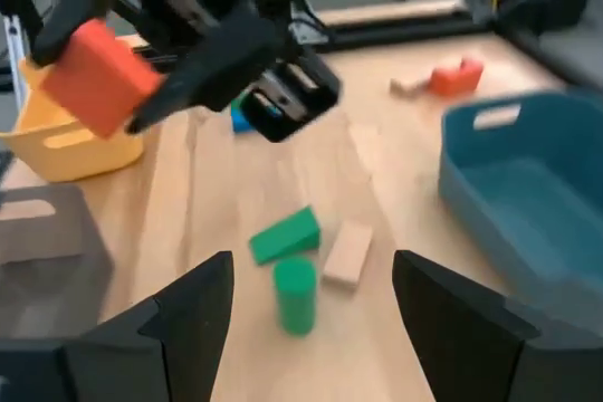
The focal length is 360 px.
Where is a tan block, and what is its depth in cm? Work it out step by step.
Pixel: (346, 252)
Edge pixels: (332, 248), (365, 259)
Size in pixels = sqrt((365 - 332)**2 + (259 - 248)**2) = 35 px
True size ~ 2.8 cm
Depth = focal length * true size / size in pixels = 360 * 2.8 / 35 = 28.8 cm
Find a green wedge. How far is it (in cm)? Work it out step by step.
Pixel: (285, 235)
Edge pixels: (251, 252), (318, 224)
Size in pixels = sqrt((318 - 251)**2 + (252 - 224)**2) = 73 px
True size ~ 6.4 cm
Depth = focal length * true size / size in pixels = 360 * 6.4 / 73 = 31.6 cm
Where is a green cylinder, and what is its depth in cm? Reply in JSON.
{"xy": [295, 294], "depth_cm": 22.8}
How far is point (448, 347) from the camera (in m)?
0.077
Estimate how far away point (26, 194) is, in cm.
28.5
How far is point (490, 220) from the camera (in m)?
0.270
